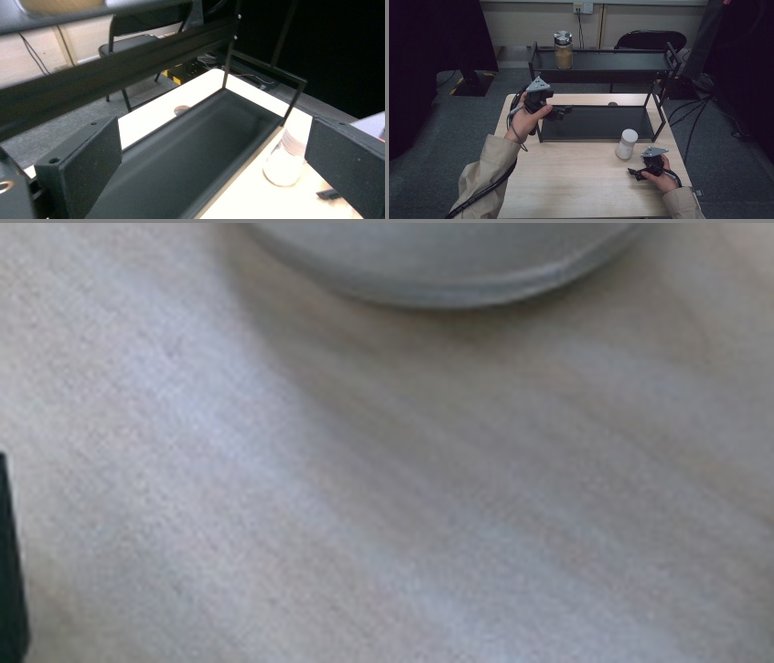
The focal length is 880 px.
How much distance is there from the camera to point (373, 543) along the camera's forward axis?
132 millimetres

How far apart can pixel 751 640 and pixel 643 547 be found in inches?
0.77

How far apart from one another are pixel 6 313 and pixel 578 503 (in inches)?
3.97

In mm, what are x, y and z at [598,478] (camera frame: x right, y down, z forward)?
(33, 6, 138)

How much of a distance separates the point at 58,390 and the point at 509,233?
0.251 ft

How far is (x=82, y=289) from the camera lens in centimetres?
15.2

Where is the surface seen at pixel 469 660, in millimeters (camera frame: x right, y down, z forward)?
(12, 31, 125)

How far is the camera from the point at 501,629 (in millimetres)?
127

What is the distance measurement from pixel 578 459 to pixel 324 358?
0.045 meters

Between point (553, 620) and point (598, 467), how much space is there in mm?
26

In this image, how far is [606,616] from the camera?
0.420 ft

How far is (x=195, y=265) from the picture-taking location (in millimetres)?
155

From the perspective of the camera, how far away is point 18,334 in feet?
0.482

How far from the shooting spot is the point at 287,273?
15.5 cm

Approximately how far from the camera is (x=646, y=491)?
137 mm

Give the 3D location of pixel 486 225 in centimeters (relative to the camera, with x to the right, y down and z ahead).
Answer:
(1.4, -3.2, 12.7)

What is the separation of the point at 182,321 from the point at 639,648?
9.0cm

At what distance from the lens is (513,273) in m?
0.137
